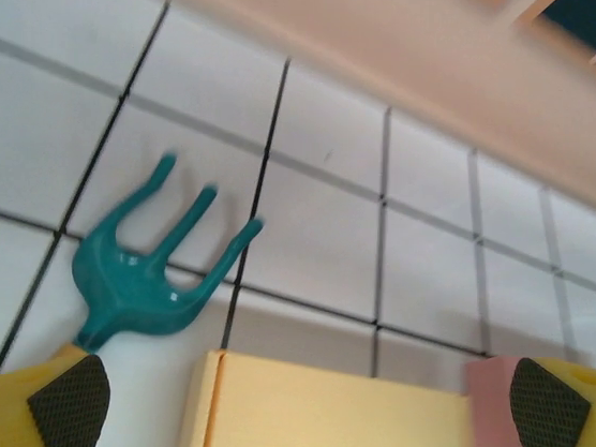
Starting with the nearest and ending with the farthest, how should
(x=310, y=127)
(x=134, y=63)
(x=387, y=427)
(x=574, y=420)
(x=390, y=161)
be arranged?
(x=574, y=420) < (x=387, y=427) < (x=134, y=63) < (x=310, y=127) < (x=390, y=161)

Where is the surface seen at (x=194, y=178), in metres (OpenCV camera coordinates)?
(-0.066, -0.029, 0.270)

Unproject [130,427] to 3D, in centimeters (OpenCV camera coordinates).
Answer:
(-8.0, 9.7, 20.2)

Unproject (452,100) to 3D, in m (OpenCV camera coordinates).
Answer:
(0.148, -0.118, 0.401)

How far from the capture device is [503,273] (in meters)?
0.361

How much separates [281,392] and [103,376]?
120 millimetres

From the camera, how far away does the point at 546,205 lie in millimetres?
431

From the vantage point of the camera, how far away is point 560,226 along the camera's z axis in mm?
428

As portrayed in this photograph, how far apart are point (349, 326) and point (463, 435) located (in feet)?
0.291

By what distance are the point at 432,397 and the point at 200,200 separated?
0.574 ft

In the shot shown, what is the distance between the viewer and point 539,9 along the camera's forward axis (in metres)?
0.321

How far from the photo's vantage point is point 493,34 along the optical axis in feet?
1.129

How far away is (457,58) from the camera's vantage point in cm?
36.6

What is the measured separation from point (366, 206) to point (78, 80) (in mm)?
212

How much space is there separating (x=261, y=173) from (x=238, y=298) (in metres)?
0.090

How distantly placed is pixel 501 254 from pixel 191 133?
279 mm

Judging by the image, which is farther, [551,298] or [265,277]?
[551,298]

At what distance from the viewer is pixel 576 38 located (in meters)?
0.337

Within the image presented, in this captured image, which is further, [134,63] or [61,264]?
[134,63]

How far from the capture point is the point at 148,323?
0.720ft

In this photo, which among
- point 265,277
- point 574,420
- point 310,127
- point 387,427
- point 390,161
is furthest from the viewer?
point 390,161

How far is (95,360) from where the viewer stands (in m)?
0.091

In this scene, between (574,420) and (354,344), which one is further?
(354,344)
